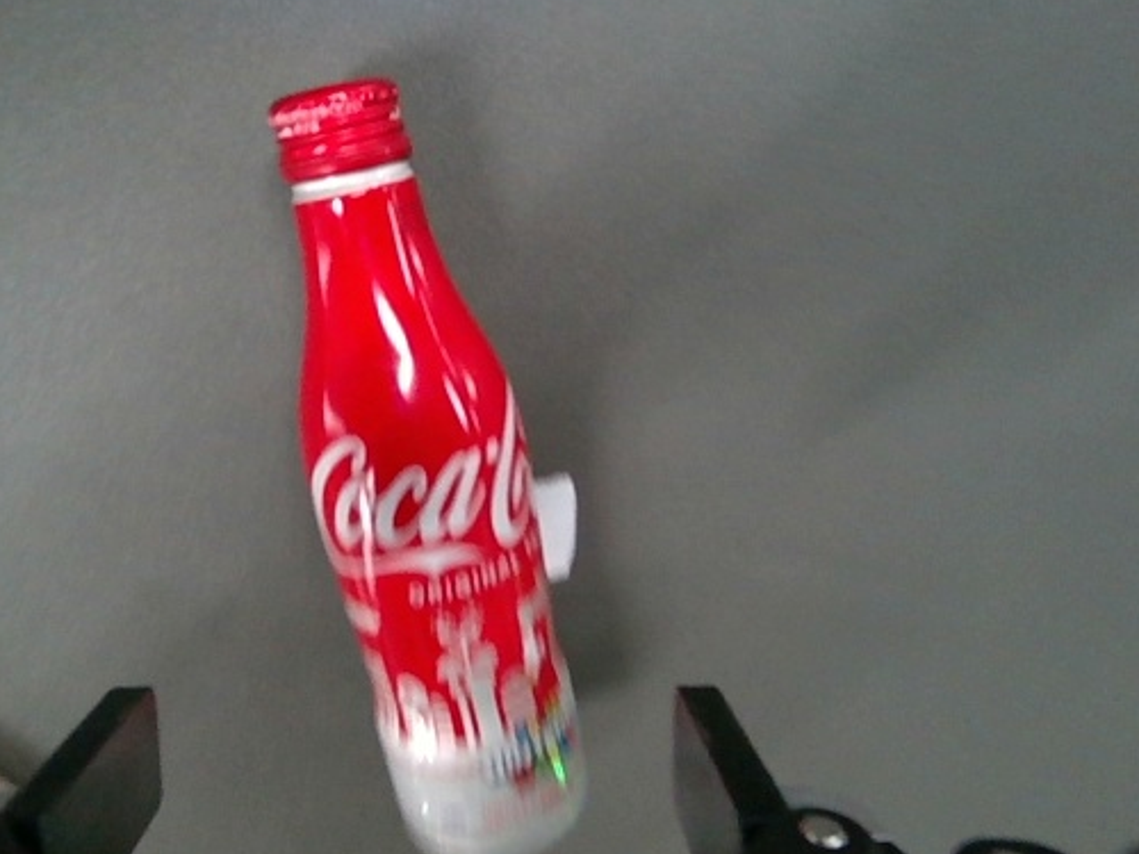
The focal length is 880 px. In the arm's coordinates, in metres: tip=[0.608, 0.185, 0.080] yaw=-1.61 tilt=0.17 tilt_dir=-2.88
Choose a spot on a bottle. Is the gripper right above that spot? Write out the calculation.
Bottle: pixel (418, 490)
Spot straight below the gripper: (407, 611)
Gap right in the image ≈ 0.004 m
Gap up in the image ≈ 0.028 m
Image right, in the arm's axes = (cos(yaw), sin(yaw)) = (cos(-1.61), sin(-1.61)) = (-0.039, -0.999)
Image up, in the arm's axes = (-sin(yaw), cos(yaw)) = (0.999, -0.039)
Move = gap right × image right + gap up × image up = 0.004 × (-0.039, -0.999) + 0.028 × (0.999, -0.039) = (0.028, -0.005) m
Goal = tip + move = (0.608, 0.185) + (0.028, -0.005) = (0.636, 0.180) m
Length of the move = √(0.028² + (-0.005)²) = 0.028 m
Lined up (within 0.02 m)? 0.028 ≥ 0.02, so no
